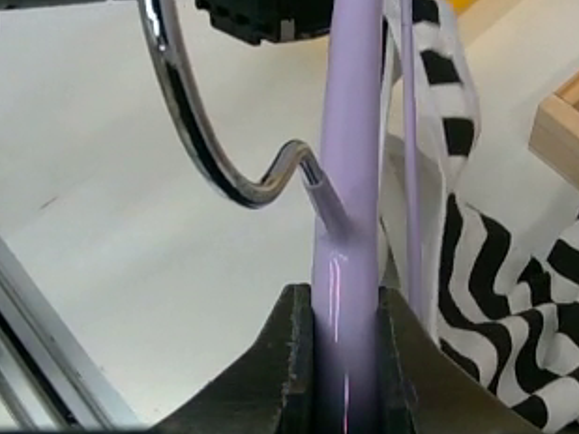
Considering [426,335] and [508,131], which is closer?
[426,335]

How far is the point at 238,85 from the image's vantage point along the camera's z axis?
1.936 feet

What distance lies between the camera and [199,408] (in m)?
0.088

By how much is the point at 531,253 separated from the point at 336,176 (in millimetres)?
376

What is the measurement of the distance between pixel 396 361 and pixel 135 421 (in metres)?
0.404

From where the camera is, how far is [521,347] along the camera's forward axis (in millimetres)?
422

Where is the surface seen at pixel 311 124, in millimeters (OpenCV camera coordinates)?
(18, -71, 562)

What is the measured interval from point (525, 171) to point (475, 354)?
0.162 metres

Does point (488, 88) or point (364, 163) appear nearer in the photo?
point (364, 163)

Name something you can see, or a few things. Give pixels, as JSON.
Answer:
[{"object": "lilac hanger", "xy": [358, 34]}]

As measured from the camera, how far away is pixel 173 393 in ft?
1.565

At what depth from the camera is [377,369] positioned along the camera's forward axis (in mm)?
115

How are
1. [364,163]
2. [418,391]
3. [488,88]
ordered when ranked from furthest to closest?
[488,88], [364,163], [418,391]

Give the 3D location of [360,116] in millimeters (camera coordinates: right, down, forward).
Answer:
(15, -20, 147)

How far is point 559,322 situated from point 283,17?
24.5cm

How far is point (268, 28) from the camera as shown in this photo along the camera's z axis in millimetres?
331

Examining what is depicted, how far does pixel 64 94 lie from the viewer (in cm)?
61.3

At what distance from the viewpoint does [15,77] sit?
0.628 meters
